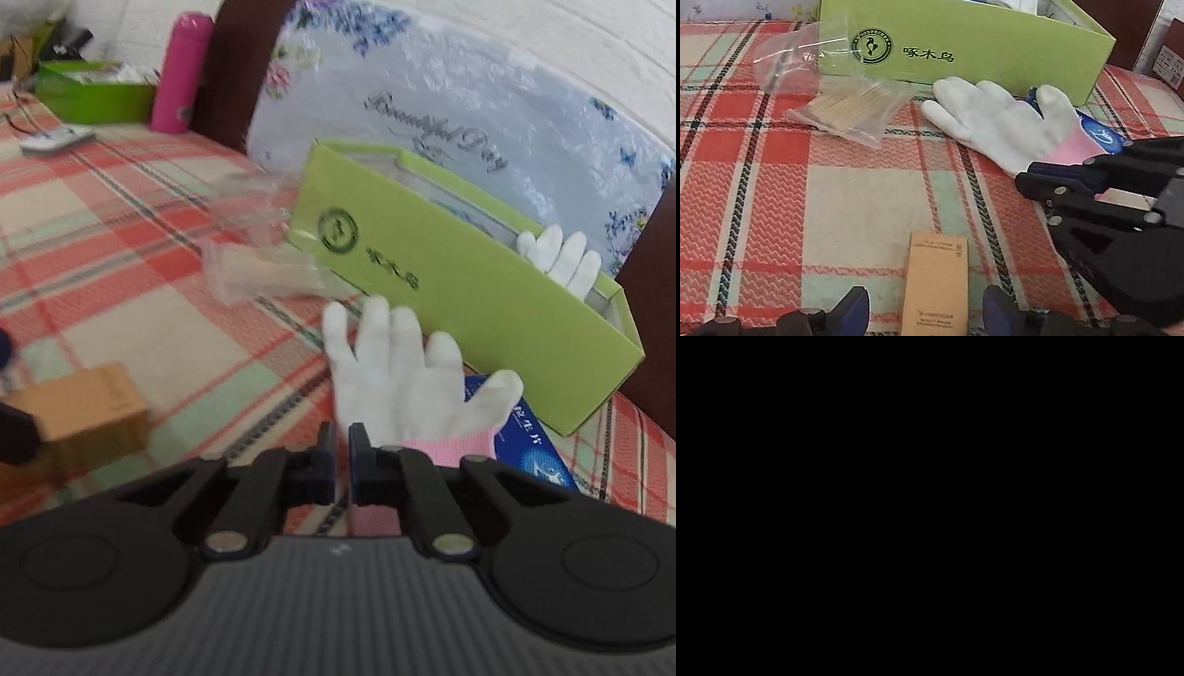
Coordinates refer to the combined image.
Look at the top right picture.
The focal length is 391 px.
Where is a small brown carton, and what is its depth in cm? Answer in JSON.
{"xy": [935, 317], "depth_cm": 16.7}
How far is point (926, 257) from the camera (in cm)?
19.0
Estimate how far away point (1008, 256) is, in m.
0.23
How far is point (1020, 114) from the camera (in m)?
0.29
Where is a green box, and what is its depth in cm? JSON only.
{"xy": [963, 55], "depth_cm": 33.1}
